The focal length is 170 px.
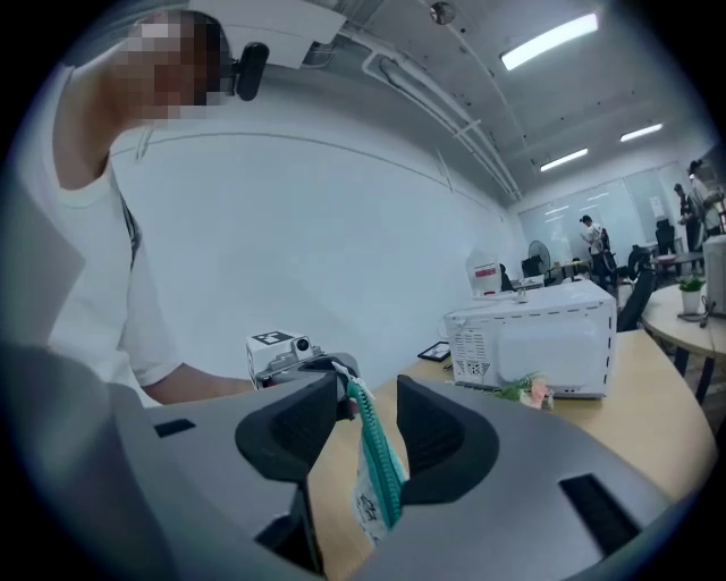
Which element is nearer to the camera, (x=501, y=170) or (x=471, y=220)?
(x=471, y=220)

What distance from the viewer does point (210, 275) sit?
530 millimetres

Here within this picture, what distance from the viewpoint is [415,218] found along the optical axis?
49.02 inches

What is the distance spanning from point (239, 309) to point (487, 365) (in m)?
0.87

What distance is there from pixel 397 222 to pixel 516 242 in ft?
15.03

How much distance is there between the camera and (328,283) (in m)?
0.80

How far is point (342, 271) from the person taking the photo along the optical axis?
0.84 meters

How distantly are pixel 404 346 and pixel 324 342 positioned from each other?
1.602 feet

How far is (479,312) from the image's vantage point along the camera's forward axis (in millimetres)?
436

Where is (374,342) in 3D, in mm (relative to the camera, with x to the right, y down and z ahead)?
(46, 268, 879)

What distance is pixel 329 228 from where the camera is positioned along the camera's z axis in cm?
84.1

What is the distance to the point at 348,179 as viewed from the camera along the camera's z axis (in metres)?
0.96

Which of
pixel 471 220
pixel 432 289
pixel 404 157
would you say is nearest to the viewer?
pixel 432 289

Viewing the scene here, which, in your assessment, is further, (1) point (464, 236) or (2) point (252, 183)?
(1) point (464, 236)

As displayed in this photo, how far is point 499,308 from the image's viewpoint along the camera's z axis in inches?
15.88

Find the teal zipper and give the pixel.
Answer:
(374,460)

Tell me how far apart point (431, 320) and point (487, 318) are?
30.32 inches

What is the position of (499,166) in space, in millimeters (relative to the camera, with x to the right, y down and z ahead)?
(2332, -2186, 2139)
